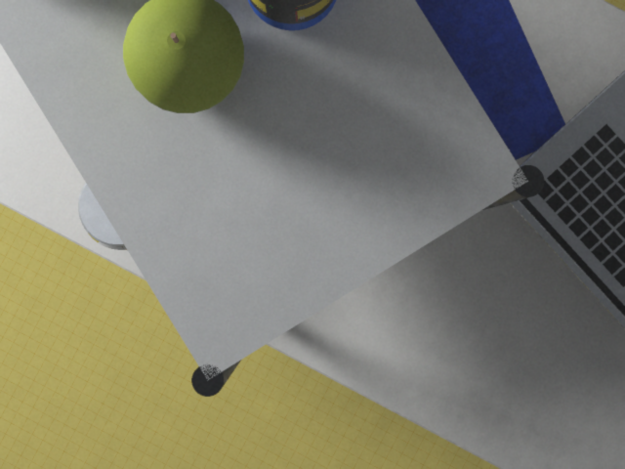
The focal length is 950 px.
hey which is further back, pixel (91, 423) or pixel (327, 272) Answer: pixel (91, 423)
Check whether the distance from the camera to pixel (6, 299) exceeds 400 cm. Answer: no
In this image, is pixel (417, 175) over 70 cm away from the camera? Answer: no
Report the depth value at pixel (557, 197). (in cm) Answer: 107.6 cm
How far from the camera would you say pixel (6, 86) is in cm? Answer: 109.2 cm
